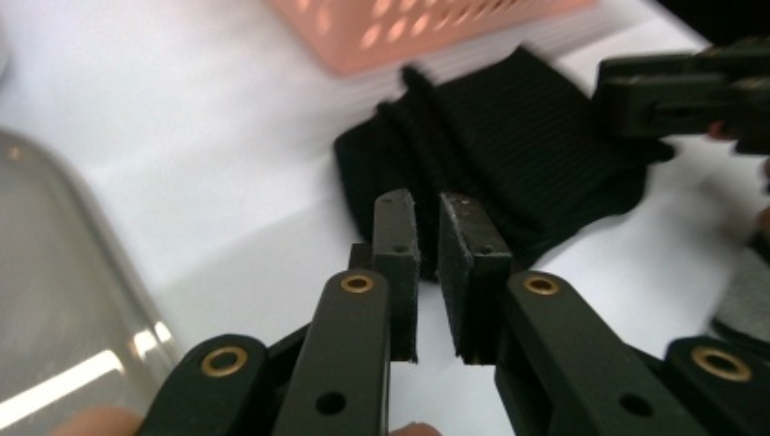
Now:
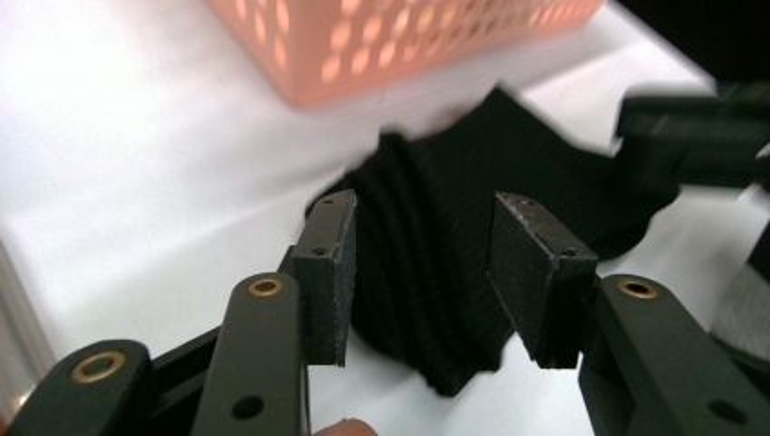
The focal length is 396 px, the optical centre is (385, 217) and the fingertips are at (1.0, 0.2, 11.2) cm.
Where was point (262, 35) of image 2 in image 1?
[304, 4]
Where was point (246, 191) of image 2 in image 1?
[295, 148]
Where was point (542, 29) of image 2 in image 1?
[559, 3]
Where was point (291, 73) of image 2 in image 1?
[334, 40]
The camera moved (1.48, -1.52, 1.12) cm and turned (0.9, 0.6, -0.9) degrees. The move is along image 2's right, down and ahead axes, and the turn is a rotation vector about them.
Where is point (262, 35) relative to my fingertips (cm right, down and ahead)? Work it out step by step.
Same point in image 1: (304, 4)
Lens distortion: small
With the camera's turn undone = (304, 4) rotated by (-0.9, -0.6, 0.9) degrees = (304, 10)
Parallax in x = 304 - 262 = 42 px
Pixels from centre = 304 - 385 = -81 px
Depth = (focal length * move right - pixels from centre * move ahead) / parallax = (396 * 1.48 - (-81) * 1.12) / 42 = (586.08 - (-90.72)) / 42 = 676.8 / 42 = 16.1 cm
Right of the camera = (x - centre x) * depth / focal length = (262 - 385) * 16.1 / 396 = -5.0 cm
Down from the camera = (y - centre y) * depth / focal length = (35 - 217) * 16.1 / 396 = -7.4 cm
Offset = (right, down, depth) - fingertips = (-5.0, -7.4, 16.1) - (1.0, 0.2, 11.2) = (-6.0, -7.6, 4.9) cm
Between the fingers? no
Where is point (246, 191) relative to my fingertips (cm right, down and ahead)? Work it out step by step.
Same point in image 1: (295, 148)
Lens distortion: small
With the camera's turn undone = (295, 148) rotated by (-0.9, -0.6, 0.9) degrees = (292, 153)
Parallax in x = 292 - 246 = 46 px
Pixels from centre = 292 - 385 = -93 px
Depth = (focal length * move right - pixels from centre * move ahead) / parallax = (396 * 1.48 - (-93) * 1.12) / 46 = (586.08 - (-104.16)) / 46 = 690.24 / 46 = 15.0 cm
Right of the camera = (x - centre x) * depth / focal length = (246 - 385) * 15.0 / 396 = -5.3 cm
Down from the camera = (y - centre y) * depth / focal length = (191 - 217) * 15.0 / 396 = -1.0 cm
Offset = (right, down, depth) - fingertips = (-5.3, -1.0, 15.0) - (1.0, 0.2, 11.2) = (-6.3, -1.2, 3.8) cm
Between the fingers? no
